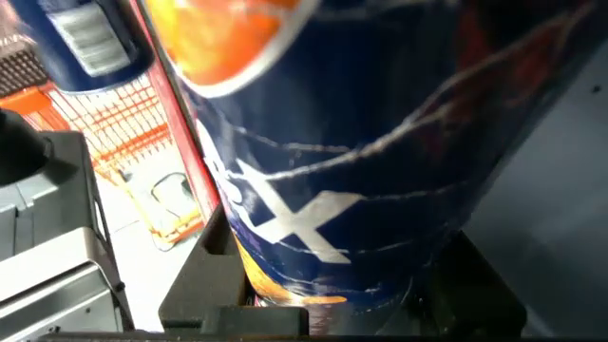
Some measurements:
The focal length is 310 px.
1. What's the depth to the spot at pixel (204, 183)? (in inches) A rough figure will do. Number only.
10
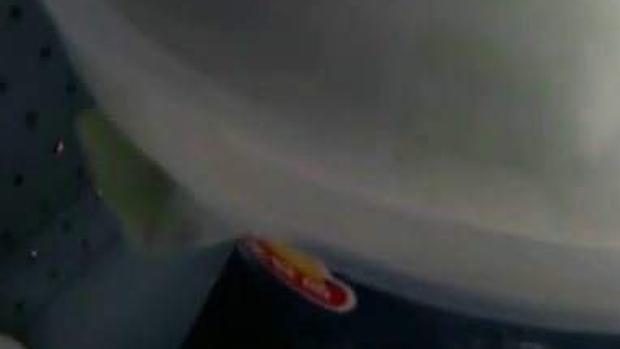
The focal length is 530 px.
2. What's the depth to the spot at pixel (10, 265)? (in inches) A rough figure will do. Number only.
12
